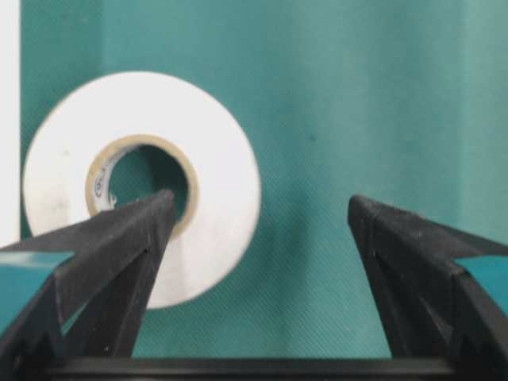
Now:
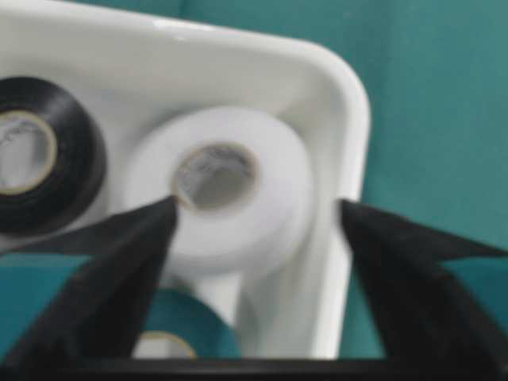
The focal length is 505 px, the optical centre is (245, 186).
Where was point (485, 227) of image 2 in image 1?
out of view
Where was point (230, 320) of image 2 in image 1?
out of view
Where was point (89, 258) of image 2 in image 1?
on the gripper
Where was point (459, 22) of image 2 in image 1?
out of view
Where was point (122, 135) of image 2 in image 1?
out of view
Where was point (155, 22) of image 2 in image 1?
out of view
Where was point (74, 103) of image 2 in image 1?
out of view
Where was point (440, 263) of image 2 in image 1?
on the gripper
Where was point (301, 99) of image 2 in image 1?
out of view
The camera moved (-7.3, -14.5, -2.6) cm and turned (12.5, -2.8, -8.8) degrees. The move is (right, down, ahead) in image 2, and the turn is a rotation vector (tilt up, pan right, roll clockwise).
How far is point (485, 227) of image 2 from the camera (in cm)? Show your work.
In image 1: out of view, so can't triangulate
Depth by eye ~ 23.6 cm
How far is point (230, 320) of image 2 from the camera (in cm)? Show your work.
In image 1: out of view, so can't triangulate
Depth by eye ~ 22.5 cm
